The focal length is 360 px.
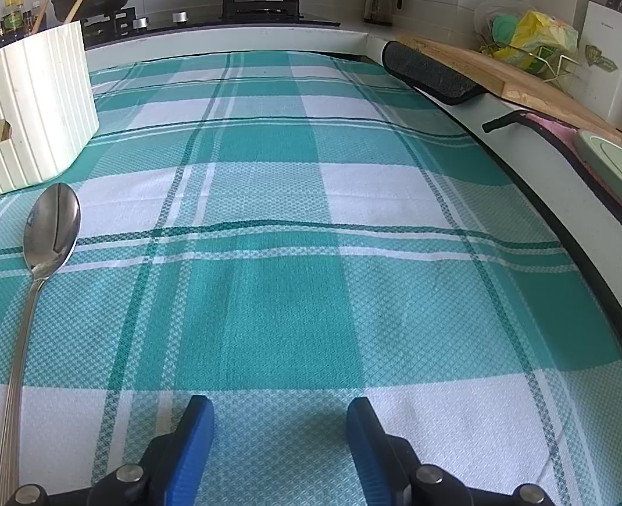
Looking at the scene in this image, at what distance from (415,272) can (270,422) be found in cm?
10.6

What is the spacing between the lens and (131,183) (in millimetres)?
228

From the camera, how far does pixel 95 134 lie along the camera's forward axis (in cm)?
30.5

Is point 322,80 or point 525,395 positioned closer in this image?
point 525,395

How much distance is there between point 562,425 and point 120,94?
21.98 inches

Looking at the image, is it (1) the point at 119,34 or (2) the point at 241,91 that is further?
(1) the point at 119,34

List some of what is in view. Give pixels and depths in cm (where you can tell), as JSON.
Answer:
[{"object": "holder", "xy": [12, 123], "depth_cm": 19.0}, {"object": "spoon", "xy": [52, 233], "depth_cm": 16.3}, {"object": "wooden cutting board", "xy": [506, 74]}, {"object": "knife block", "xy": [617, 53]}]

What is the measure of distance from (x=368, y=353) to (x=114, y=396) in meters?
0.103

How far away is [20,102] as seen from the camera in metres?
0.184

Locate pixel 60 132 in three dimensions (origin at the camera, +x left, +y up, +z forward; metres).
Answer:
(0.198, 0.109, 0.229)

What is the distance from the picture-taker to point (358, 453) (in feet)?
0.305

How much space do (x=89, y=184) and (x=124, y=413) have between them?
7.51 inches

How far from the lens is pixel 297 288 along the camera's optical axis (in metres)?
0.163

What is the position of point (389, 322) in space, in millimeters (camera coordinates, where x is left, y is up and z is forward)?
(-35, -30, 152)

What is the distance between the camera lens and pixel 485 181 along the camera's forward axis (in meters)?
0.272

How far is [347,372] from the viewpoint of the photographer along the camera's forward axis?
0.433 feet

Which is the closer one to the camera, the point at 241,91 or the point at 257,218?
the point at 257,218

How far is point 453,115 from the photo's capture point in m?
0.353
